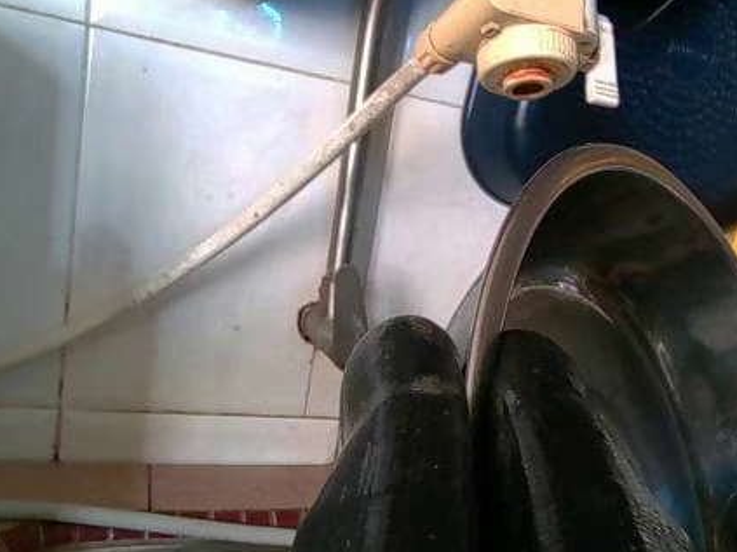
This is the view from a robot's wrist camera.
**Question:** Give the depth of the surface at 230,175 relative to the camera. Use a full sentence.
**Answer:** From the viewpoint of this photo, the surface at 230,175 is 458 millimetres away.

**Question:** Camera-to-bowl at 671,354 range? Use a full sentence.
**Answer:** The camera is separated from the bowl at 671,354 by 209 millimetres.

**Question:** Say the depth of the surface at 107,530. Use a full sentence.
**Answer:** In camera coordinates, the surface at 107,530 has a depth of 399 millimetres.

**Question:** Which sits closer to the camera, the surface at 250,223 or the surface at 732,411, in this frame? Use a full sentence.
**Answer:** In this photo, of the surface at 250,223 and the surface at 732,411, the one closer to the camera is the surface at 732,411.

**Question:** Under 1000 millimetres from the camera, the surface at 182,155?
**Answer:** Yes

**Question:** distance camera the surface at 399,35
Use a full sentence.
**Answer:** The camera is separated from the surface at 399,35 by 458 millimetres.

